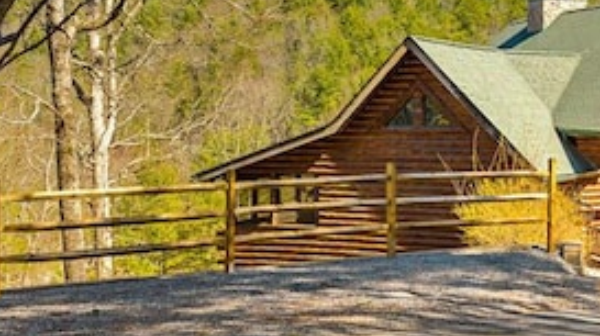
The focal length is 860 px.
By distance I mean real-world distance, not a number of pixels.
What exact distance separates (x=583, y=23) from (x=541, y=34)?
1.62 metres

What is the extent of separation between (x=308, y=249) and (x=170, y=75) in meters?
16.2

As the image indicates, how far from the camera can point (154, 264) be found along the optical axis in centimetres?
2828

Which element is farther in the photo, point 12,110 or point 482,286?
point 12,110

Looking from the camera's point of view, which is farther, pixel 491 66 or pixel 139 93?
pixel 139 93

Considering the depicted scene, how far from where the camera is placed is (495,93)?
17.1 metres

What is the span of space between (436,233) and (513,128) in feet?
8.46

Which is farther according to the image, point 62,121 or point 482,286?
point 62,121

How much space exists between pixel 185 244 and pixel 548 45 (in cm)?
1534

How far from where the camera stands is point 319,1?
171 feet

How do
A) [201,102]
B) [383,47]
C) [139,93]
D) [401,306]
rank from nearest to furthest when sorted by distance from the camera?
[401,306] < [139,93] < [201,102] < [383,47]

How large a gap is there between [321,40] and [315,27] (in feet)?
8.87

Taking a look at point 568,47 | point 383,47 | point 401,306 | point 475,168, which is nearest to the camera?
point 401,306

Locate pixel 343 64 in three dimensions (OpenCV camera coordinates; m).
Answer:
(2.28, -5.26, 43.88)

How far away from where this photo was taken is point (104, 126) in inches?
641

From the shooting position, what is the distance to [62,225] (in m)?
9.59

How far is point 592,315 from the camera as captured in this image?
7.89 m

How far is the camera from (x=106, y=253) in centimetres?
948

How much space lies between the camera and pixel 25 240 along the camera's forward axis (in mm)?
26560

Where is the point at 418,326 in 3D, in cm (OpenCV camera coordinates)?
(105, 139, 756)

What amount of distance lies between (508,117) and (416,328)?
32.2 feet

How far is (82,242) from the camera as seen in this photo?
674 inches

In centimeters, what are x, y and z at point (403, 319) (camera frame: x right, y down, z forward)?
(94, 137, 779)
